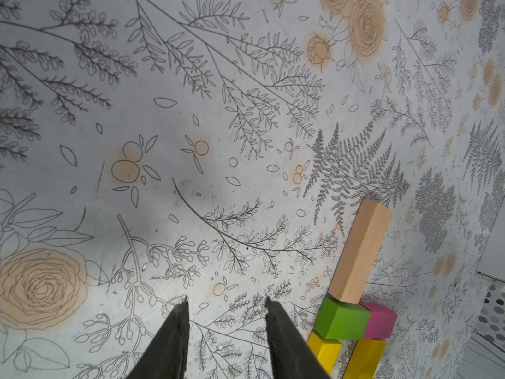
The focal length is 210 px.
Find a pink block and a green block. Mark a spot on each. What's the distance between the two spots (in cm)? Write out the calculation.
Pink block: at (383, 317), depth: about 23.0 cm
Green block: at (341, 320), depth: about 19.1 cm
Gap in the image plane: about 7.0 cm
Depth gap = 23.0 - 19.1 = 3.9 cm
Distance = sqrt(gap in the image plane^2 + depth gap^2) = sqrt(7.0^2 + 3.9^2) = 8.0 cm
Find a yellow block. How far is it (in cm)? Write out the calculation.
Pixel: (369, 350)
Edge pixels: (352, 354), (377, 365)
Size in pixels = sqrt((377 - 352)^2 + (365 - 354)^2) = 27 px
Actual size: about 3.1 cm
Depth = focal length * actual size / size in pixels = 210 * 3.1 / 27 = 24.1 cm
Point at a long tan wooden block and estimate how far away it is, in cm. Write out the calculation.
Pixel: (371, 224)
Edge pixels: (341, 301), (379, 202)
Size in pixels = sqrt((379 - 341)^2 + (301 - 202)^2) = 106 px
Actual size: about 8.8 cm
Depth = focal length * actual size / size in pixels = 210 * 8.8 / 106 = 17.4 cm
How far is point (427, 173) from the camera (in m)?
0.245
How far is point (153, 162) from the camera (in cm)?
11.2
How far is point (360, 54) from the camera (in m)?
0.165
